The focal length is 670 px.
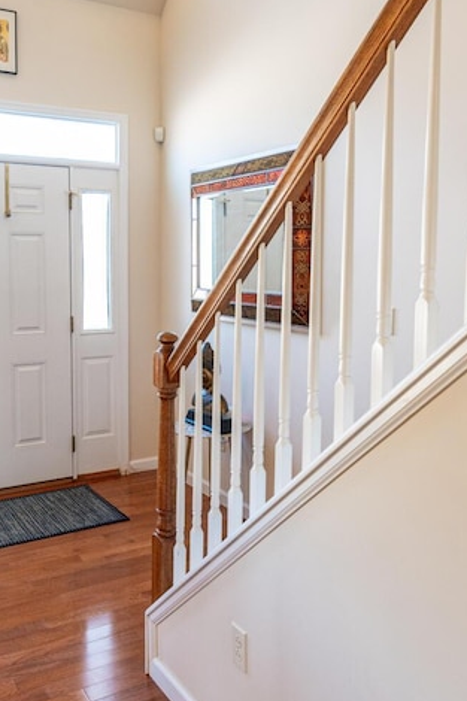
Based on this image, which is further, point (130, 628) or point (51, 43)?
point (51, 43)

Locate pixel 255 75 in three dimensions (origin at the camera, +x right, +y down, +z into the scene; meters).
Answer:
(0.11, -1.45, 3.45)

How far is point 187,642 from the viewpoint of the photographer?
218 centimetres

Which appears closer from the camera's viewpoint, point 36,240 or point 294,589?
point 294,589

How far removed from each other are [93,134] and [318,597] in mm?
3556

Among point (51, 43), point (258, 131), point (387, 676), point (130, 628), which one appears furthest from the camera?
point (51, 43)

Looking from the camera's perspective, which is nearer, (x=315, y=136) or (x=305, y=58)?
(x=315, y=136)

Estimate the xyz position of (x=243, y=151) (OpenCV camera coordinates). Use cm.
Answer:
(5, -108, 357)

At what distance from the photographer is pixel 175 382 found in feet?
7.28

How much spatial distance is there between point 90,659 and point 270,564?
3.83 ft

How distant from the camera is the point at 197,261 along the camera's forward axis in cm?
414

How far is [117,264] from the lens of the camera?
14.6ft

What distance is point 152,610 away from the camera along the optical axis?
7.78 feet

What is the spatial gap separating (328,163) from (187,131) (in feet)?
5.43

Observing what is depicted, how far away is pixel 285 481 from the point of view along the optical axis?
1.67 metres

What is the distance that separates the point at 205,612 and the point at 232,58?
9.47ft

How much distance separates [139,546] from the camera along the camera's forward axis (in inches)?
137

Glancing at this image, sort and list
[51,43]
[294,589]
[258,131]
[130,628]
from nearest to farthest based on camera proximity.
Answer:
[294,589], [130,628], [258,131], [51,43]

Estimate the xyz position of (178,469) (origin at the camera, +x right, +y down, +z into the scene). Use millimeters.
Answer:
(-200, 419, 2376)

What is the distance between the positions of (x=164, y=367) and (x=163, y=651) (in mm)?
998

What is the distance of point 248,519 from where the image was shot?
180cm

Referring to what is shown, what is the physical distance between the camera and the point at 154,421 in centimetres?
472

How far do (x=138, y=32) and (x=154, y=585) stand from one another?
354 centimetres
